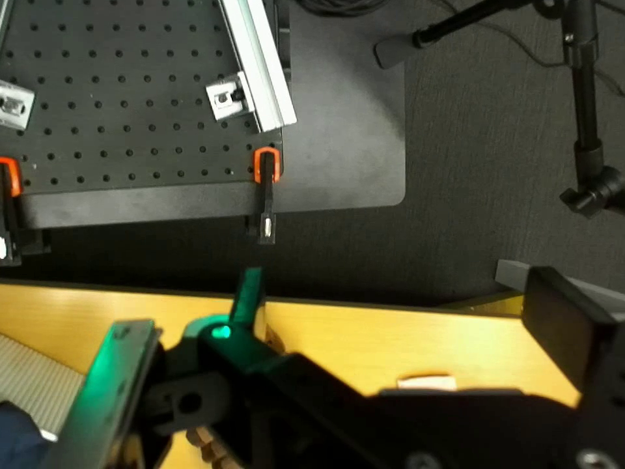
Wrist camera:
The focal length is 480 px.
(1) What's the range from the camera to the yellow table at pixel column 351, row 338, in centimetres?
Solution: 70.1 cm
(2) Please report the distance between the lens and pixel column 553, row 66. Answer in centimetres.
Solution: 149.4 cm
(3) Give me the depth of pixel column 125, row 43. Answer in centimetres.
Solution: 49.1 cm
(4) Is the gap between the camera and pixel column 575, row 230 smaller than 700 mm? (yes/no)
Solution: no
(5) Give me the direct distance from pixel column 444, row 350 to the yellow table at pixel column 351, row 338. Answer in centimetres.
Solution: 15.4 cm
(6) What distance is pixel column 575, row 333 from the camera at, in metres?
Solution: 0.131 m
